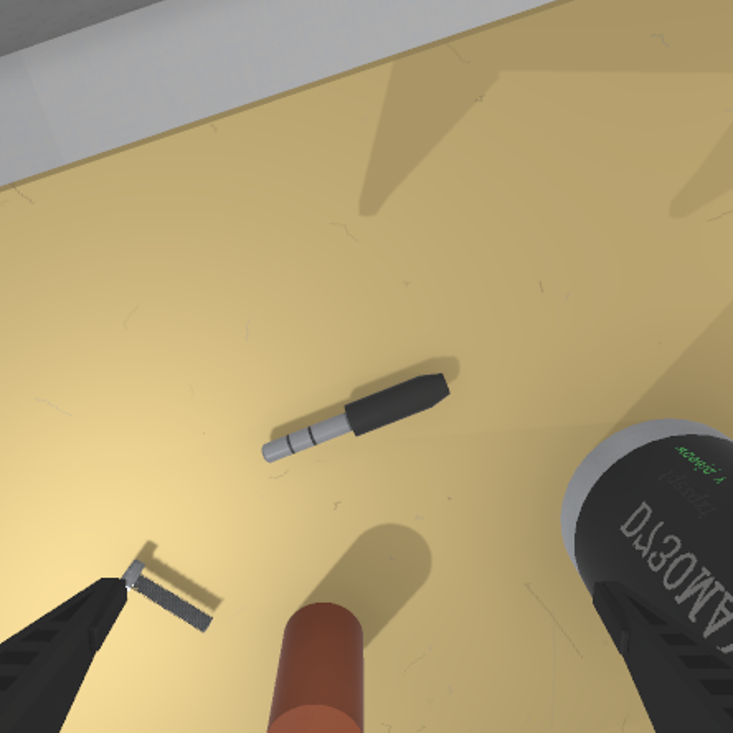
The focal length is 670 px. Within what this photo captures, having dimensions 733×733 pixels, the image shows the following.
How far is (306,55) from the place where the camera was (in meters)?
0.796

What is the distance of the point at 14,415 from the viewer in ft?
0.718

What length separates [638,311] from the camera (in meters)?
0.212

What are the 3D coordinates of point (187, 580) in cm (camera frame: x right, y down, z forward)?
(-6.1, 7.3, 23.4)

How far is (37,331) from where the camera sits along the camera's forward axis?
0.695 feet

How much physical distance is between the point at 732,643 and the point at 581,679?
0.408 feet

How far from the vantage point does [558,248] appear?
0.679 ft

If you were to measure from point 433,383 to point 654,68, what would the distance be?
11.4cm

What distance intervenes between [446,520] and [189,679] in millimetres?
109

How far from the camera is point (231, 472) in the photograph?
225 mm

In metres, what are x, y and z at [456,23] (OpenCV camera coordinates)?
(0.108, -0.412, 0.788)

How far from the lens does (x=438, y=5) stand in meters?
0.783

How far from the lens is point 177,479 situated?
22.5 cm

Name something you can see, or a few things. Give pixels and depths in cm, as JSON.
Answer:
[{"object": "plug", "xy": [365, 415], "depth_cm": 20.9}, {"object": "bolt", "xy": [164, 596], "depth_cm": 22.8}, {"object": "cylinder", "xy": [317, 699], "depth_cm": 19.3}]

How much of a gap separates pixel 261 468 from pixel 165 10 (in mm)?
749
